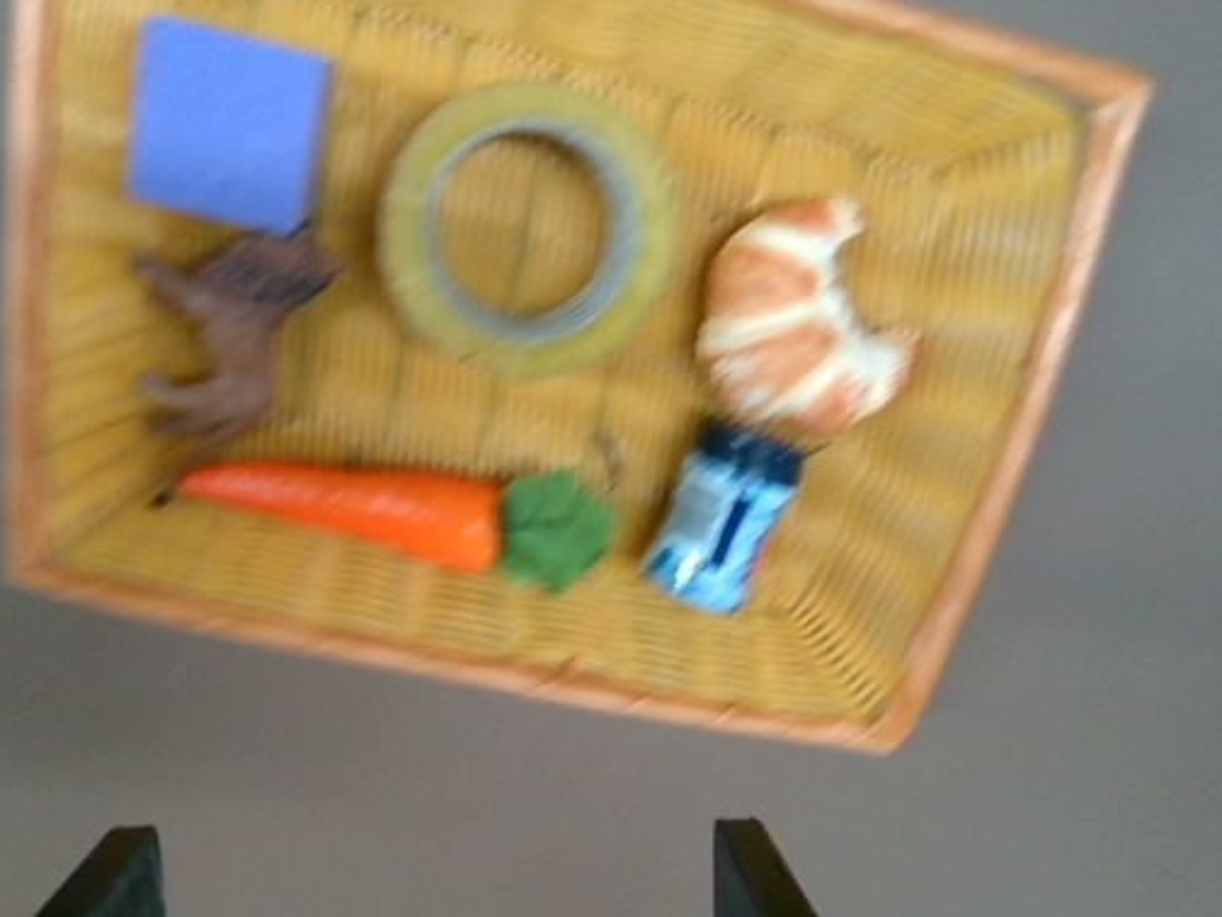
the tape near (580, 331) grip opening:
4.4 inches
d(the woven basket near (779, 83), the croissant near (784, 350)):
4.0 inches
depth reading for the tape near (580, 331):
14.4 inches
